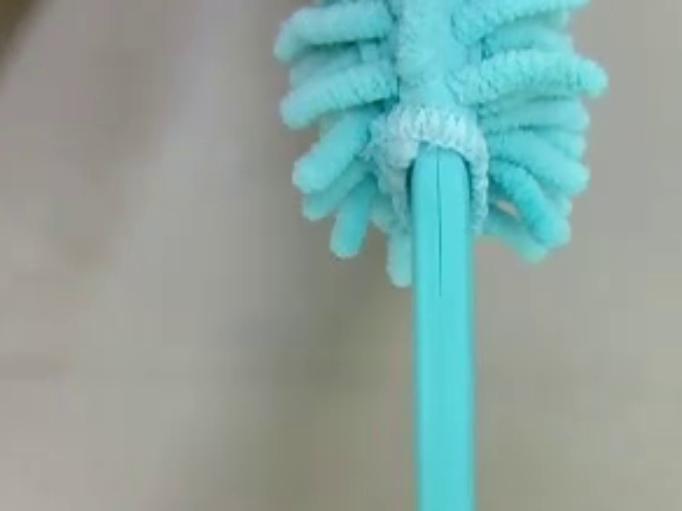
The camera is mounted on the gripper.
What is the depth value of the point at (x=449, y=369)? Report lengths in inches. Somewhere near 5.1 inches.
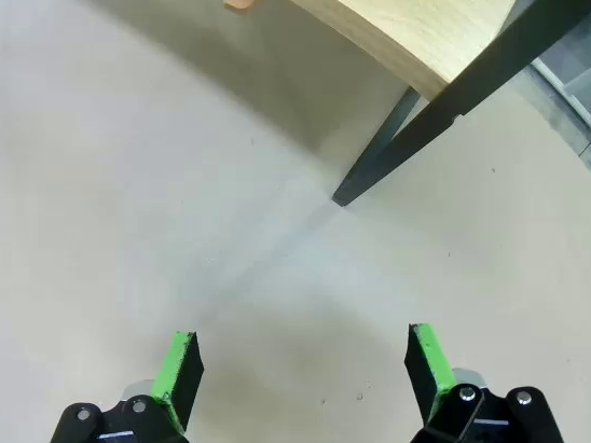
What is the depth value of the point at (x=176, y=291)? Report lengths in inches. Somewhere near 9.8 inches.
